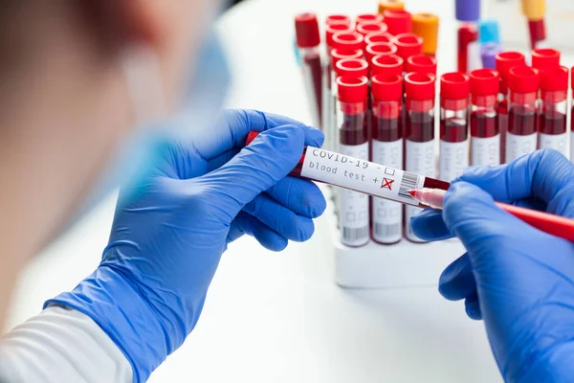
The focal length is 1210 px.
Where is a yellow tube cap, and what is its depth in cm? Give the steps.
Position in the image: (427, 31)
Endpoints: (422, 13), (432, 54)
Size in the image = √((432 − 422)² + (54 − 13)²) = 42 px
True size ≈ 2.6 cm
Distance = focal length × true size / size in the image = 1210 × 2.6 / 42 = 74.9 cm
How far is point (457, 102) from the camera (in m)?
0.648
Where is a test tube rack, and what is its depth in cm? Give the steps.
Position in the image: (388, 259)
Endpoints: (331, 252), (459, 256)
Size in the image = √((459 − 331)² + (256 − 252)²) = 128 px
True size ≈ 7.2 cm
Distance = focal length × true size / size in the image = 1210 × 7.2 / 128 = 68.1 cm
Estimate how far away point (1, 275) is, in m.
0.402
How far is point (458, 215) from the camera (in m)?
0.537
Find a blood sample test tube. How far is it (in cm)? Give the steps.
Position in the image: (386, 152)
Endpoints: (386, 76), (386, 242)
Size in the image = 242 − 76 = 166 px
True size ≈ 9.1 cm
Distance = focal length × true size / size in the image = 1210 × 9.1 / 166 = 66.3 cm
